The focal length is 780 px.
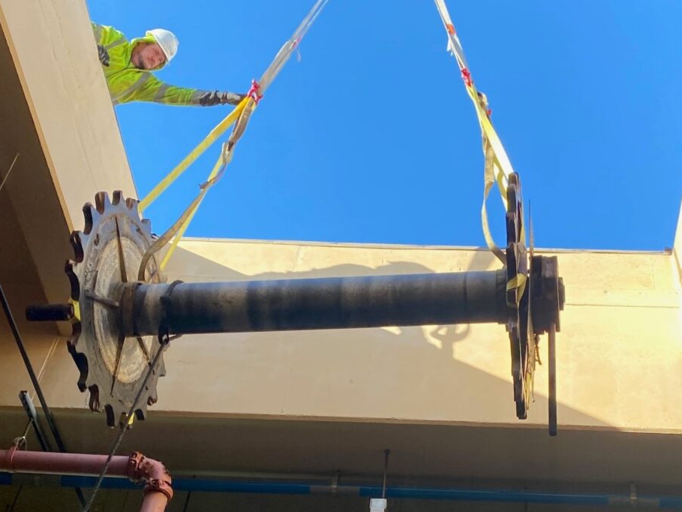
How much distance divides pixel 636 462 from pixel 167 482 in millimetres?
3597

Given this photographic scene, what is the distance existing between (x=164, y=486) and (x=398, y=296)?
2003mm

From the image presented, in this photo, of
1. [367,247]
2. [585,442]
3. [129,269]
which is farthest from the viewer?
[367,247]

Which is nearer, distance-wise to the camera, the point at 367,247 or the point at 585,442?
the point at 585,442

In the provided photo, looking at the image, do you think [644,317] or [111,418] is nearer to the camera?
[111,418]

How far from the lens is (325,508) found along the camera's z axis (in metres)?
6.82

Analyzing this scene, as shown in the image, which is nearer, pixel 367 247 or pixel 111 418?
pixel 111 418

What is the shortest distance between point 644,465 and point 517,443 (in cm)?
102

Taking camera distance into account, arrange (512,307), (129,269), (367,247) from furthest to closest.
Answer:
(367,247)
(129,269)
(512,307)

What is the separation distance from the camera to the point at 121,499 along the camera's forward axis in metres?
7.06

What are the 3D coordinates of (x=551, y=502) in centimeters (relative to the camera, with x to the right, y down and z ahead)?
(165, 194, 612)

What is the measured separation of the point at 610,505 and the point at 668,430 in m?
1.02

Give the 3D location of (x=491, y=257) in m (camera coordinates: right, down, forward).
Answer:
(1.29, 0.01, 6.70)

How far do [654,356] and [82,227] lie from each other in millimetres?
4452

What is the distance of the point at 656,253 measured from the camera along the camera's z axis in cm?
661

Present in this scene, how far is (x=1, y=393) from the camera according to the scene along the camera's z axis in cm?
614

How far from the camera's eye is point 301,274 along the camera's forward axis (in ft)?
22.3

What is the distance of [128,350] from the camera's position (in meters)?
4.05

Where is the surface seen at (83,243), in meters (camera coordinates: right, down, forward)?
(-1.14, -0.05, 3.47)

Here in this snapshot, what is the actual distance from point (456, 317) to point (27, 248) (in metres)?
3.87

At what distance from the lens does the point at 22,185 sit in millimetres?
5559

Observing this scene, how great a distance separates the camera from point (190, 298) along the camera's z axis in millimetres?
3839

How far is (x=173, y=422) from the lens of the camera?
20.3 ft
